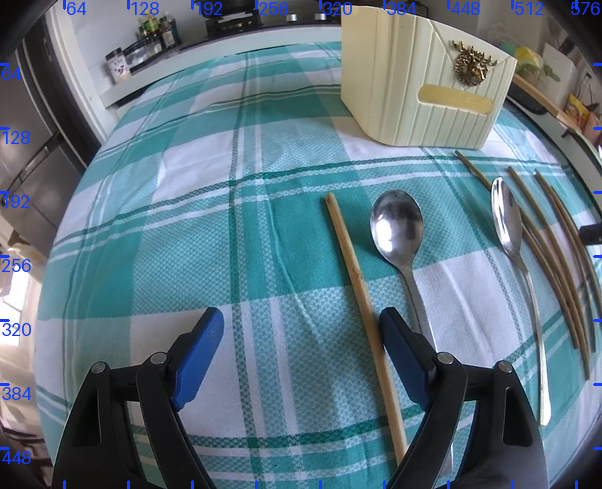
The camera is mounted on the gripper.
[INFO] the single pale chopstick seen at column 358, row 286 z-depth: 4.9 inches.
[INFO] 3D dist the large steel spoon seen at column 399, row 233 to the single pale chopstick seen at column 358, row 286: 1.6 inches.
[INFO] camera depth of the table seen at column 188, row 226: 6.1 inches.
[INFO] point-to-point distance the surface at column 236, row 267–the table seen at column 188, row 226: 2.1 inches.
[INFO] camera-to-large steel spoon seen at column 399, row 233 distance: 5.0 inches.
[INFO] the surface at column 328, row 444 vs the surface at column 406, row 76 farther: The surface at column 406, row 76.
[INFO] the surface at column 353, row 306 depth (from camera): 4.7 inches.
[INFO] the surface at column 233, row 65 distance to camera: 14.2 inches.
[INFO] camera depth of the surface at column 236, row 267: 5.3 inches.
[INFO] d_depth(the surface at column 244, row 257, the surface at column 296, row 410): 1.7 inches.
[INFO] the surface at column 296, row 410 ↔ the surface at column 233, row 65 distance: 21.8 inches.
